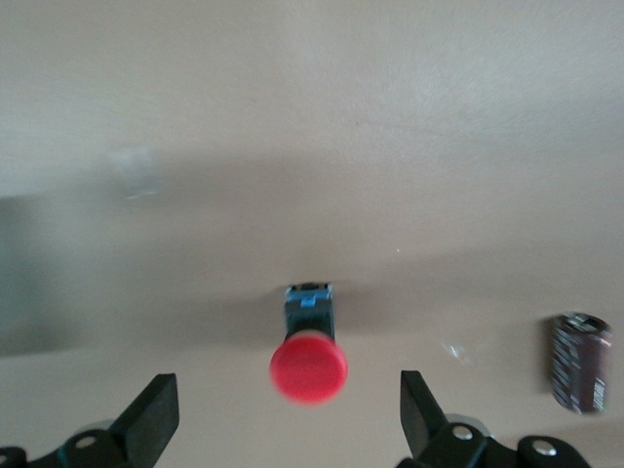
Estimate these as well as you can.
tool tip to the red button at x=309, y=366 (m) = 0.023
